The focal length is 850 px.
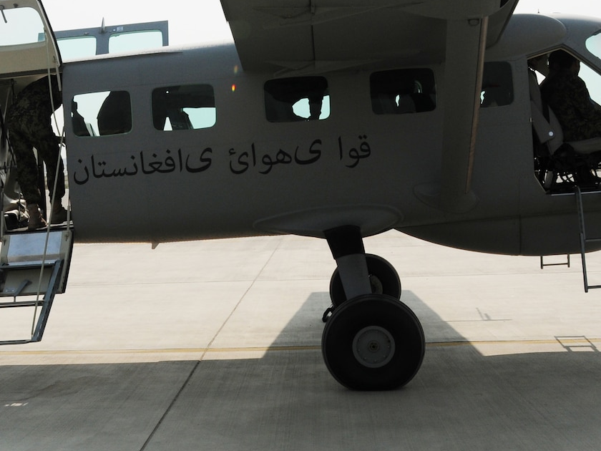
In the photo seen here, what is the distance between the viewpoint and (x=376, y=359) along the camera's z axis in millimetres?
6748

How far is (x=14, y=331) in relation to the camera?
32.6 feet

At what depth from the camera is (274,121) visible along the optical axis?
7499 millimetres

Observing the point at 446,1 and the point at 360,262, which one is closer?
the point at 446,1

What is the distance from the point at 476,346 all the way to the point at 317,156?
245 centimetres

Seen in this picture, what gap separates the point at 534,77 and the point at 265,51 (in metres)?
2.43

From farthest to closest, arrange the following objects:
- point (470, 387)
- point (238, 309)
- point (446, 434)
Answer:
point (238, 309), point (470, 387), point (446, 434)

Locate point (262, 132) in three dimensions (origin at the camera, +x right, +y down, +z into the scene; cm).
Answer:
(-34, -82, 749)

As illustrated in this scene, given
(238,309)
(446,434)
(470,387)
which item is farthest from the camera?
(238,309)

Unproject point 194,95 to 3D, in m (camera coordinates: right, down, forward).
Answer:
(-0.97, -1.18, 7.59)

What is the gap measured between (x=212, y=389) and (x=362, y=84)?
2908mm

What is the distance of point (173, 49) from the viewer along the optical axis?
304 inches

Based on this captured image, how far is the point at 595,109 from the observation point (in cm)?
767

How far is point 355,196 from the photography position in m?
7.48

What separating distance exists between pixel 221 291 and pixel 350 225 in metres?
4.92

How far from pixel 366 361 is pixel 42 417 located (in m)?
2.52

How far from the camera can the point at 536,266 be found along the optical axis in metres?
13.4

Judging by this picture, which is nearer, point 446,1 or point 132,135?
point 446,1

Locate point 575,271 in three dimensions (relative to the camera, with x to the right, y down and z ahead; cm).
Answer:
(409, 68, 1316)

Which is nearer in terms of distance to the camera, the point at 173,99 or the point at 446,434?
the point at 446,434

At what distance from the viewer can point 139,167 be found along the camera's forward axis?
24.8 ft

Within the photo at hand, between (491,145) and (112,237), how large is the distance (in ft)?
11.5

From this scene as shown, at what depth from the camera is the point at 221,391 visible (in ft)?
22.6
